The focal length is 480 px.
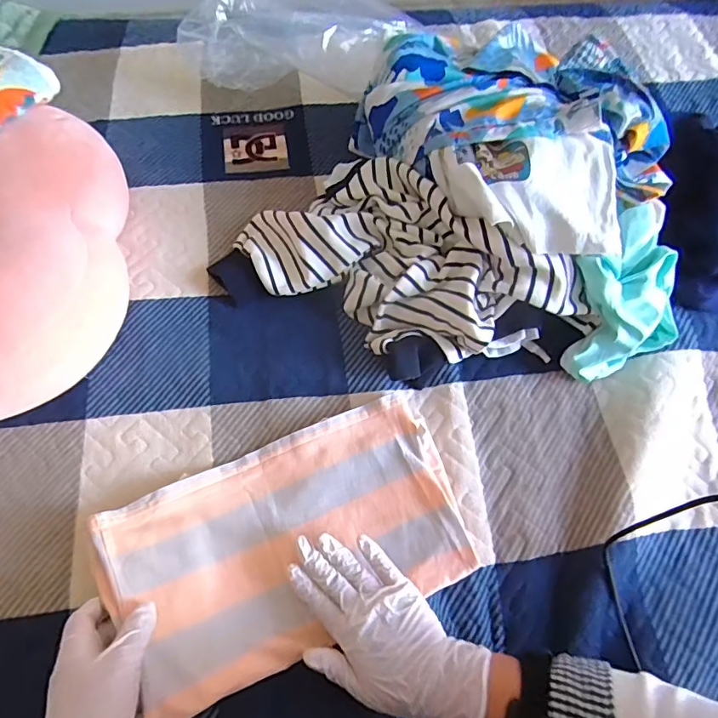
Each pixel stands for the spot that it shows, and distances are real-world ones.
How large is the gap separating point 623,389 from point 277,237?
1.466ft

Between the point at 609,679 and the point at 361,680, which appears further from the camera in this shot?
the point at 361,680

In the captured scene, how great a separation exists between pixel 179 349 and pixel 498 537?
409 mm

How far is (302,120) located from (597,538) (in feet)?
2.206

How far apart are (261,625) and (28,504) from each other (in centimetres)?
26.4

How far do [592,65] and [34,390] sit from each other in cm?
68.4

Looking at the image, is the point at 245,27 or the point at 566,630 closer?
the point at 566,630

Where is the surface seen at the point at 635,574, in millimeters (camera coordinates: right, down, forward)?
(276, 215, 483)

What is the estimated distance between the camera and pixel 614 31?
83.5cm

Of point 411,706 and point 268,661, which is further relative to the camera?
point 268,661

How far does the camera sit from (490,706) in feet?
1.185

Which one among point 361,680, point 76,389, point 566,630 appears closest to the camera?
point 361,680

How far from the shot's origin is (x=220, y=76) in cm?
71.9

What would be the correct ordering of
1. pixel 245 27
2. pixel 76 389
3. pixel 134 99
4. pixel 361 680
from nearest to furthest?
pixel 361 680, pixel 76 389, pixel 245 27, pixel 134 99

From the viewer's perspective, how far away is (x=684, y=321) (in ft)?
1.866

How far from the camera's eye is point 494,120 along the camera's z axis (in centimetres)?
51.1

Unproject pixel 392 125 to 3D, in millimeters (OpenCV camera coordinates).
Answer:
(39, -274, 569)

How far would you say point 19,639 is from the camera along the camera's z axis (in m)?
0.440

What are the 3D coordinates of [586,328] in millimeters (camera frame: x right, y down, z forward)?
(254, -34, 540)

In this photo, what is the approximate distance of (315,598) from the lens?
429 millimetres

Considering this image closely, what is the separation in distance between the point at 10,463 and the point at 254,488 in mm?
255

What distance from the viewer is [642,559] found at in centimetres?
48.5

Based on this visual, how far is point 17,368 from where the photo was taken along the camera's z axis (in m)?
0.470
